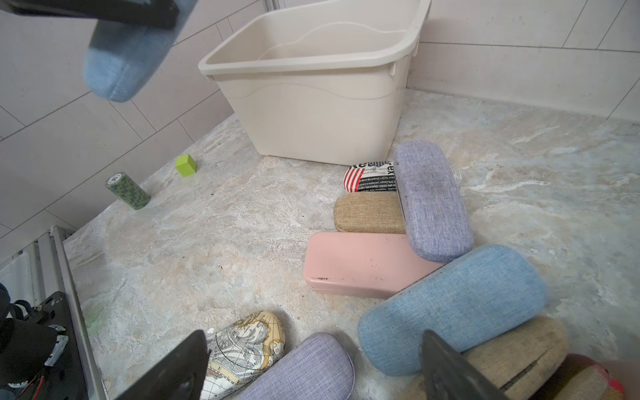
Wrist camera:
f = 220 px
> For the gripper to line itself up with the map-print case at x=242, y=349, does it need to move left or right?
Left.
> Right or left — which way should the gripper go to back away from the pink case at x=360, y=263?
Left.
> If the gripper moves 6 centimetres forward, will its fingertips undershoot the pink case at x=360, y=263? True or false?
True.
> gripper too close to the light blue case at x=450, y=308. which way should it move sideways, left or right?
Left.
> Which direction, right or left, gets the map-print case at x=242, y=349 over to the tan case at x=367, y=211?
Right.
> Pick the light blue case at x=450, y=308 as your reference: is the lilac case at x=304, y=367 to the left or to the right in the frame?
Left.
